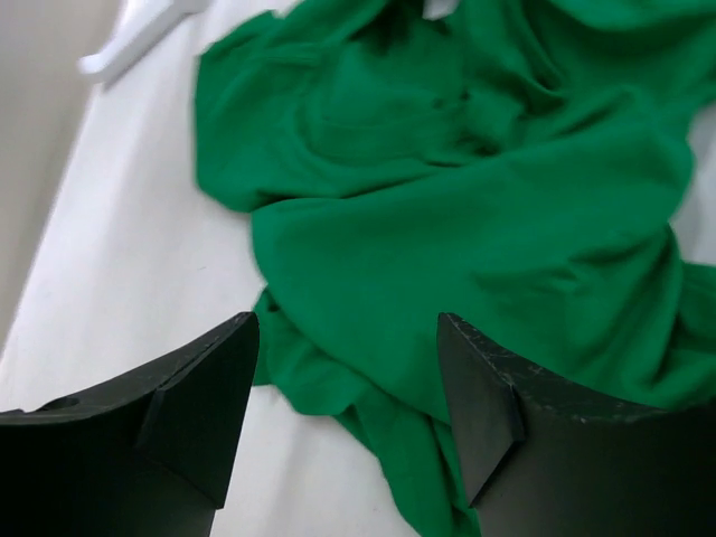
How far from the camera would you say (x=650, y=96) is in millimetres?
209

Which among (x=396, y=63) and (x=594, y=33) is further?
(x=396, y=63)

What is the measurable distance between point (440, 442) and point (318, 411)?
7.6 cm

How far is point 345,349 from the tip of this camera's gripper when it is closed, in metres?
0.10

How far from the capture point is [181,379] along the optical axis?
88 mm

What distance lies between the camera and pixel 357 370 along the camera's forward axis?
0.24 metres

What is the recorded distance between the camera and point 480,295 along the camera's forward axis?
216 millimetres

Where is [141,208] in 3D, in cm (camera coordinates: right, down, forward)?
(-23.0, -6.9, 45.6)

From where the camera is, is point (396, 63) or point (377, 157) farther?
point (396, 63)

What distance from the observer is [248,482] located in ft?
1.04

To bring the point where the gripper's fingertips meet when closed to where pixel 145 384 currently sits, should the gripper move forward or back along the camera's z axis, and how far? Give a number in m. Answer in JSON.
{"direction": "back", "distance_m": 0.064}

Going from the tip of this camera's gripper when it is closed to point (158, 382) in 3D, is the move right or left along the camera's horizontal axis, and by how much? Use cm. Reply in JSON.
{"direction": "left", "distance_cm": 3.5}

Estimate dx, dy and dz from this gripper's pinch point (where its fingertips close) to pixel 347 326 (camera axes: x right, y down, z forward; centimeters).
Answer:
(-0.2, 1.3, 9.9)

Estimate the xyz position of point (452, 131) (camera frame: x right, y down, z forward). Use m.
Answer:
(0.056, -0.088, 0.269)

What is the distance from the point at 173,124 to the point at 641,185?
1.413 feet

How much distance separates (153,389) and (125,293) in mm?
410

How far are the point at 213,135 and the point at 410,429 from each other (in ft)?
0.93

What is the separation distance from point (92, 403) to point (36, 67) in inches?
26.06

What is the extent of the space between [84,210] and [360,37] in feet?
1.31

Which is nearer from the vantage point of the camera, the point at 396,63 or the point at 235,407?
the point at 235,407

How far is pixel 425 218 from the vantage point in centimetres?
24.7

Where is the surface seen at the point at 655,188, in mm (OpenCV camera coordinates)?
(132, -39, 195)

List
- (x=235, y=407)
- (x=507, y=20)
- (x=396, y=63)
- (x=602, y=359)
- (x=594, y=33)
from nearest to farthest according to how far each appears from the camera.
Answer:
(x=235, y=407)
(x=602, y=359)
(x=594, y=33)
(x=507, y=20)
(x=396, y=63)

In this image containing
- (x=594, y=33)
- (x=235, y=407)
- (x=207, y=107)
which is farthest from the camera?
(x=207, y=107)

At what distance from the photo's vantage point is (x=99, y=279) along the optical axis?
471 mm

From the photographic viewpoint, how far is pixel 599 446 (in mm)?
48

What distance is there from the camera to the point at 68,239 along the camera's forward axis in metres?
0.52
